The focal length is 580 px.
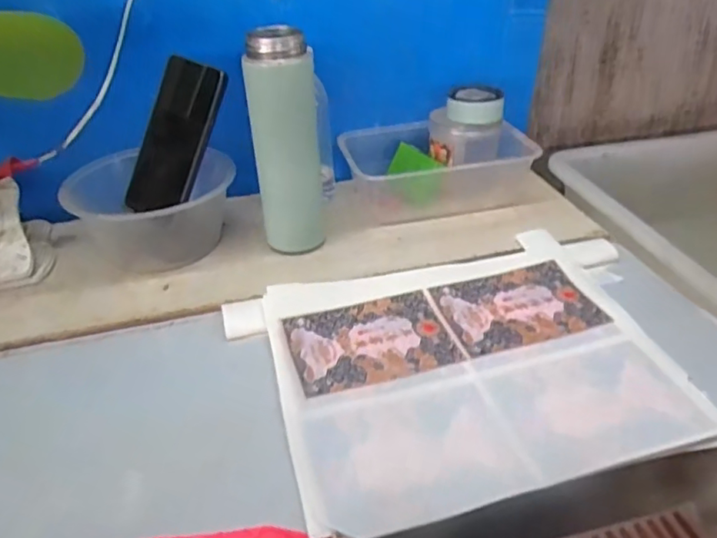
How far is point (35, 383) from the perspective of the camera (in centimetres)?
56.5

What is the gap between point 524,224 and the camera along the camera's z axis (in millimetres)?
640

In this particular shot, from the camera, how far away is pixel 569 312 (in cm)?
51.7

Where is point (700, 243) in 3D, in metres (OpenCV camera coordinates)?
(0.467, -0.035, 0.792)

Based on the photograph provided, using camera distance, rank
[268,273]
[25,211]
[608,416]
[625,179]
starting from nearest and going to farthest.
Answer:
[608,416]
[268,273]
[25,211]
[625,179]

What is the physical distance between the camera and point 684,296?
1.754 ft

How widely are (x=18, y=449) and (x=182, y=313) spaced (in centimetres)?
23.4

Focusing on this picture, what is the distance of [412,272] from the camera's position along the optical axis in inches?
22.41

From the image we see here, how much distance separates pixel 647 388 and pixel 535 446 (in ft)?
0.35

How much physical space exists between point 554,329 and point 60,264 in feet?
1.59

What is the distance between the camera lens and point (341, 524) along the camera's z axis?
35.5 centimetres

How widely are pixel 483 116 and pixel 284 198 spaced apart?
0.817ft

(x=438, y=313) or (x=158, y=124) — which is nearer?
(x=438, y=313)

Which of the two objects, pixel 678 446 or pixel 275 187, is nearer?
pixel 678 446

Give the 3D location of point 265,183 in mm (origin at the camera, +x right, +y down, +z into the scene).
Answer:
(-92, -85, 574)

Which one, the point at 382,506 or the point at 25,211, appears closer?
the point at 382,506

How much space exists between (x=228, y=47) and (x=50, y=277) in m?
0.30

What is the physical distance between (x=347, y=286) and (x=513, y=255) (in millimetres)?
176

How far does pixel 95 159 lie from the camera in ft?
2.05

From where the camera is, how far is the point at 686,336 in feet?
1.63

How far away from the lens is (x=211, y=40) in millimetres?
612

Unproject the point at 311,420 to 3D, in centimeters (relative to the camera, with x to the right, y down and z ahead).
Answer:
(-3.4, 11.1, 42.2)

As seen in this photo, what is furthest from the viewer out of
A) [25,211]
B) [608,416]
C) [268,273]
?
[25,211]
